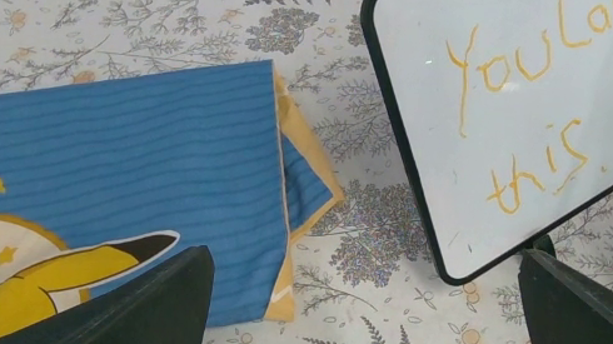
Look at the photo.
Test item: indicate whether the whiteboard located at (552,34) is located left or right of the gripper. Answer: right
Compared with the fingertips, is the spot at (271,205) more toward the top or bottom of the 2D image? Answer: top
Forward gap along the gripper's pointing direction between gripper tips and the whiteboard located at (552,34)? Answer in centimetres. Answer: about 20.3 cm
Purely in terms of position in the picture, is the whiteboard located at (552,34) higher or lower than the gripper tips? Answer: higher
